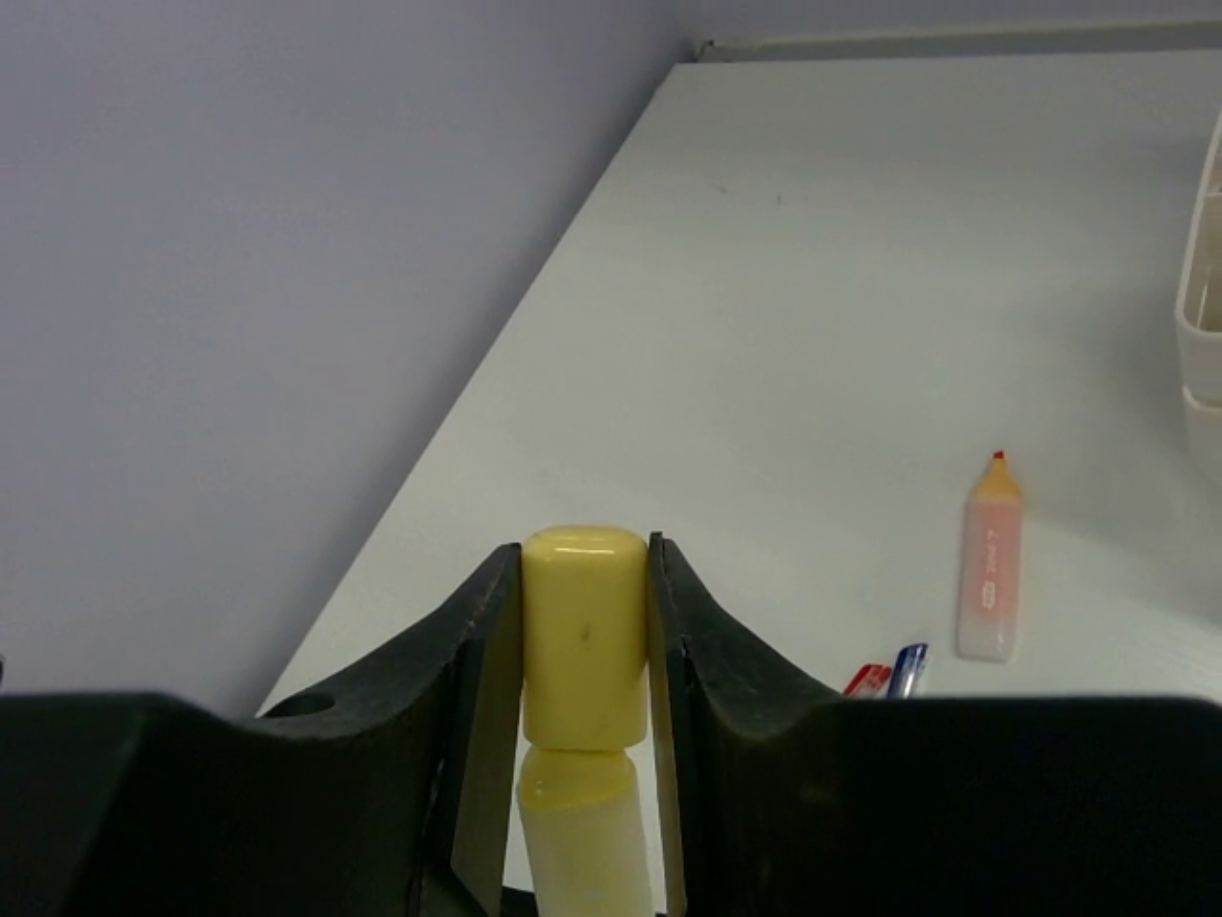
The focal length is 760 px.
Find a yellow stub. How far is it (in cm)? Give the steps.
Pixel: (583, 572)
Opposite edges: (585, 528), (585, 749)
Size in the image = 749 - 528 = 221 px
Physical size ≈ 4.1 cm
Depth = focal length × physical size / size in the image = 760 × 4.1 / 221 = 14.1 cm
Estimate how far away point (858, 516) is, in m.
0.403
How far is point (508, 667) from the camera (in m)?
0.113
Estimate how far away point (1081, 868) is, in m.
0.029
